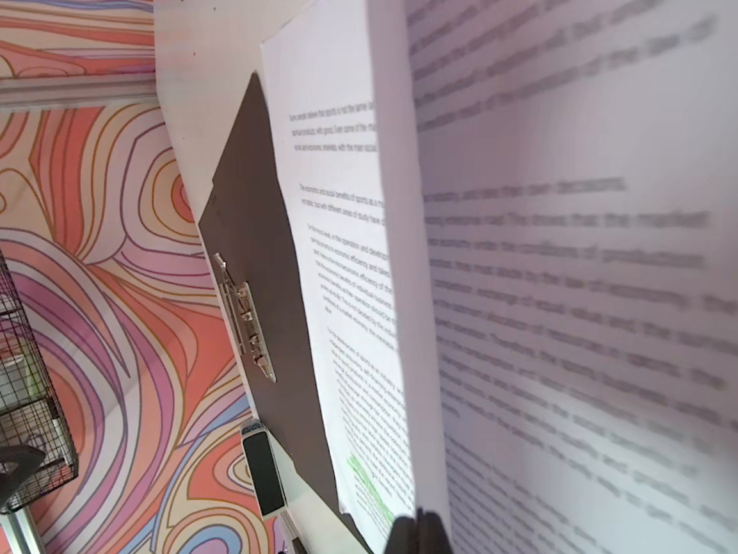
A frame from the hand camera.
Tell me how far into the scene pixel column 276, row 531 sits, measured from the camera. No need to be exact.
Maybe 895 millimeters.
Tell me how far into the scene pixel column 155, row 391 sits, measured from the camera. No need to be exact.
Maybe 824 millimeters.
Tell me how far into the scene pixel column 608, row 523 sits, measured from the camera. No need to be exact.
Maybe 95 millimeters.
